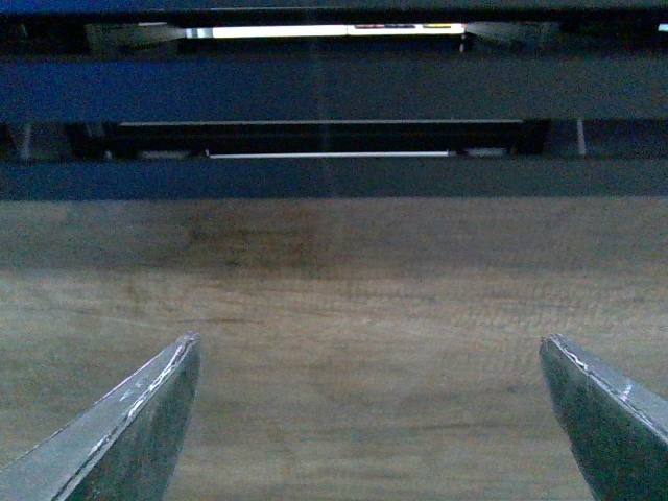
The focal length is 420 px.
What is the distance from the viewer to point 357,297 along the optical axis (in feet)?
0.911

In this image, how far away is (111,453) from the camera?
0.067m

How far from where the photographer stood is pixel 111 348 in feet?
0.987

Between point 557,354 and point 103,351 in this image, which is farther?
point 103,351

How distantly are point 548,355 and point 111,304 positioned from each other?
0.275 metres

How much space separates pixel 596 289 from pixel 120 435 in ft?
0.955

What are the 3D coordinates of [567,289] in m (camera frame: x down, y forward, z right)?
(0.022, 0.272, 0.154)

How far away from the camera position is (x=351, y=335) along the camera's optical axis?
0.294 meters

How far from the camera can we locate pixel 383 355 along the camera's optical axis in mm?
302

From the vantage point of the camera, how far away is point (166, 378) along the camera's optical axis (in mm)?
82

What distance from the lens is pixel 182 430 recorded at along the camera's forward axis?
0.298 ft

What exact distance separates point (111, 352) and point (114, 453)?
10.62 inches

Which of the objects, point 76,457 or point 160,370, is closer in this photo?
point 76,457

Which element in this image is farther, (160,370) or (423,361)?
(423,361)

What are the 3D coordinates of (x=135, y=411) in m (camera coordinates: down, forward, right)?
(0.028, 0.073, -0.035)

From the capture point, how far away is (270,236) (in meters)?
0.257

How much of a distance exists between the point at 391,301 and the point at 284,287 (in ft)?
0.236

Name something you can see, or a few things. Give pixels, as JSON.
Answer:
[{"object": "frame rails", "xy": [334, 88]}]
